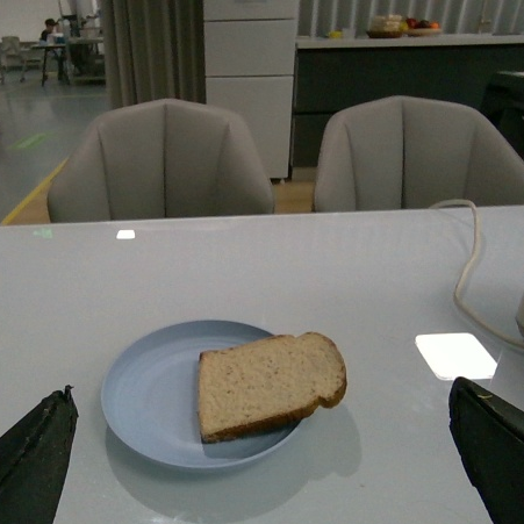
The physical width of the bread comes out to 13.6 cm.
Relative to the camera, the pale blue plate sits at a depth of 45.0 cm.
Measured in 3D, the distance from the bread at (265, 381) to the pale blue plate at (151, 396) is 11.3 cm.
